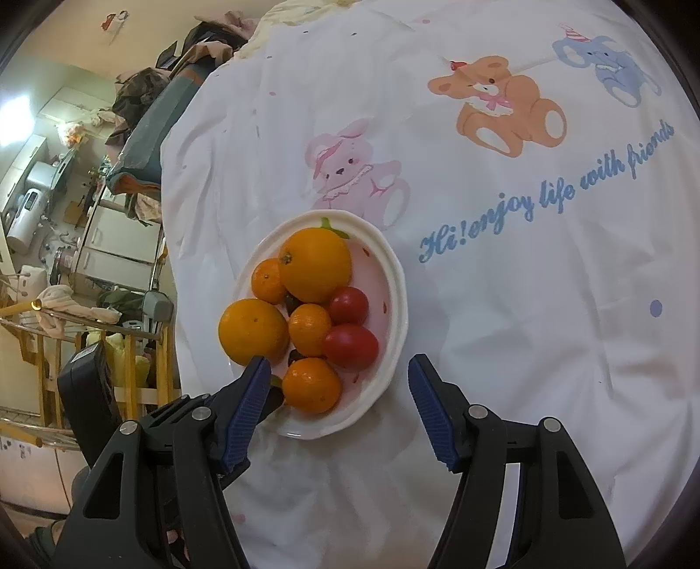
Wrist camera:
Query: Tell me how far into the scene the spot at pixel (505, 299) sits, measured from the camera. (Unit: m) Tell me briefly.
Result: The spot at pixel (505, 299) sits about 0.137 m away.
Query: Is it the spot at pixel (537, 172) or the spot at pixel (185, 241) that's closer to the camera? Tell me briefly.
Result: That's the spot at pixel (537, 172).
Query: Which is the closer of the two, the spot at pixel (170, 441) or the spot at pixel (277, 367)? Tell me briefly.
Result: Going with the spot at pixel (170, 441).
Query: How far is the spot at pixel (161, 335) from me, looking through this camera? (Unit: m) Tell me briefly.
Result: That's 1.274 m.
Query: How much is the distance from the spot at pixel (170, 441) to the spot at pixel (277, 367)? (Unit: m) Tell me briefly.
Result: About 0.182 m apart.
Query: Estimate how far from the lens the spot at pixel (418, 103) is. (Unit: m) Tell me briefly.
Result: 0.202 m, roughly.
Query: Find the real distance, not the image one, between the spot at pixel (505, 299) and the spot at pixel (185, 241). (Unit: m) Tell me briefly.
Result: About 0.415 m apart.
